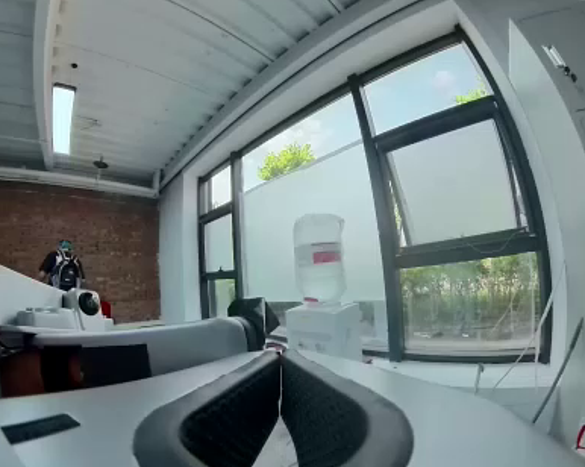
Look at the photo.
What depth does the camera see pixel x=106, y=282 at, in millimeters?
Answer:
2856
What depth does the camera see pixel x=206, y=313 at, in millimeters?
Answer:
2952
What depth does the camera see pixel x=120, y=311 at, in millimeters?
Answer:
2921
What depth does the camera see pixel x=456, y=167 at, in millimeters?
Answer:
1307
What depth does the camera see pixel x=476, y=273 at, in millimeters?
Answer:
1180
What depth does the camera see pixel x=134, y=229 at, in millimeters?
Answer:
3315
